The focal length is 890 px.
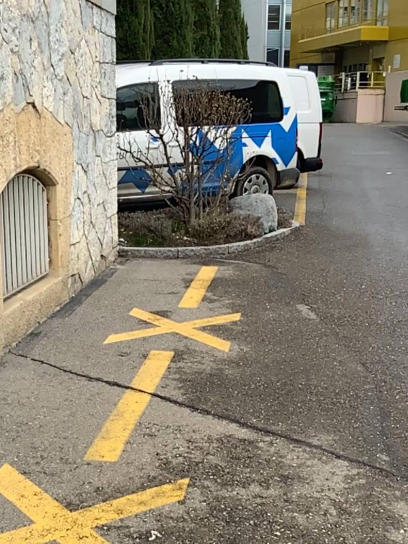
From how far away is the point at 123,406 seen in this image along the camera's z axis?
14.4 feet

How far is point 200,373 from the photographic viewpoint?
195 inches

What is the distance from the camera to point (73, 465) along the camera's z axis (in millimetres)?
3705

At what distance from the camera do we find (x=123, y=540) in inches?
120

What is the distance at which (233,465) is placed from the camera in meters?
3.76

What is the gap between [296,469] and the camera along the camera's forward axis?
375 cm
